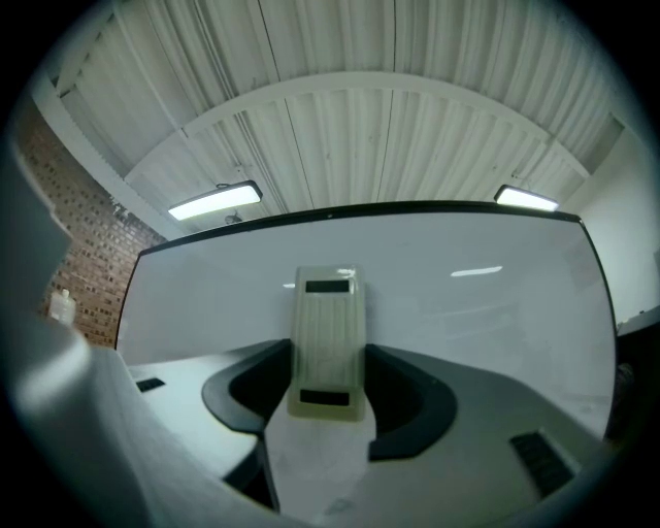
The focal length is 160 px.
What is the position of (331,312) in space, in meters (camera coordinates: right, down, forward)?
(0.003, 0.035, 0.100)

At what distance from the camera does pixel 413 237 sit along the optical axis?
173 mm

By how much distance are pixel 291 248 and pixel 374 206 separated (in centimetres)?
12.7

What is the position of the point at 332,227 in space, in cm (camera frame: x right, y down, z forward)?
(0.7, -4.4, 20.5)

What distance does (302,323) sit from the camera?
0.10 metres

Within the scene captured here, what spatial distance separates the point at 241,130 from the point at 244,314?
5.047 ft

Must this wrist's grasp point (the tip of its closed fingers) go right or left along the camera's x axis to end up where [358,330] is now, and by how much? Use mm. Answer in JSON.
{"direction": "right", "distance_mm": 27}

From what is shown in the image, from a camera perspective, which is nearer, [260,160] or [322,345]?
[322,345]

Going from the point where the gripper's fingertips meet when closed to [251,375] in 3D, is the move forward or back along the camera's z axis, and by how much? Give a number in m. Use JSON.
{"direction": "back", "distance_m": 0.053}

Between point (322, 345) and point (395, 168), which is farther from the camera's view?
point (395, 168)

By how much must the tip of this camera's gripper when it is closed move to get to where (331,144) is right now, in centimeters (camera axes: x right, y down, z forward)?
(4.4, -103.2, 103.2)

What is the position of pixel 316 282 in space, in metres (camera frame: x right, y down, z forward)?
(-0.008, 0.015, 0.107)

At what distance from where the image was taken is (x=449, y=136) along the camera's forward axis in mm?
900

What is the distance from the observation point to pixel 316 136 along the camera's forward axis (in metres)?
1.07

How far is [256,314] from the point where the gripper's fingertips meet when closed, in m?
0.07

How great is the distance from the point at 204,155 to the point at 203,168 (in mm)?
183

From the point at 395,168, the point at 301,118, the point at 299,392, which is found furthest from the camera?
the point at 395,168

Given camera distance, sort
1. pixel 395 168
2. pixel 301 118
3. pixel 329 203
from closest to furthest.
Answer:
1. pixel 301 118
2. pixel 395 168
3. pixel 329 203

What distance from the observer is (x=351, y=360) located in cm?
8.8

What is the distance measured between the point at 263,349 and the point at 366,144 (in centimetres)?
150.8

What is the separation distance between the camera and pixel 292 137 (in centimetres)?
107.5

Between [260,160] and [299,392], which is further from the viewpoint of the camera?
[260,160]

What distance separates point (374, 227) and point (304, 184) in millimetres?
1564

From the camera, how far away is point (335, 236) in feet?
0.65

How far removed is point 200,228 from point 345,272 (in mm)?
3073

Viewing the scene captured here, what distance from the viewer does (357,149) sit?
115.9 centimetres

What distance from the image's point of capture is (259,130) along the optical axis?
99.3cm
